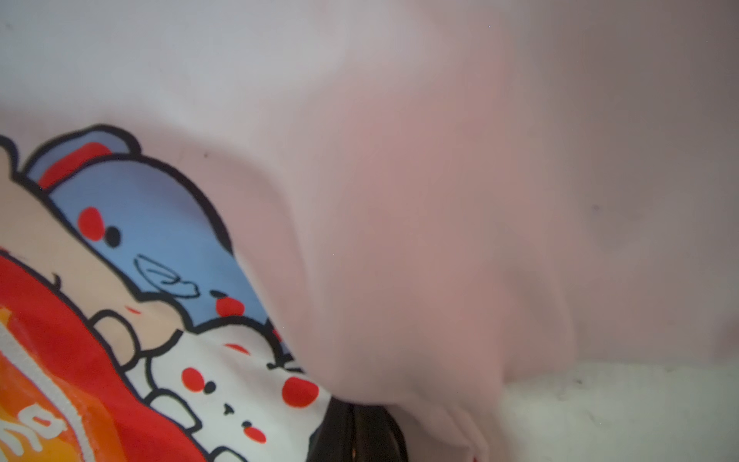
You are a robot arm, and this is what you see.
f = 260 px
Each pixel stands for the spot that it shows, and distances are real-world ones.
- the point at column 427, row 166–the point at column 540, row 407 distance: 3.3 in
- depth at the point at column 427, row 166: 3.0 in
- dist the point at column 528, row 37 to the point at column 619, row 294: 2.9 in
- the point at column 528, row 37 camera depth: 2.7 in
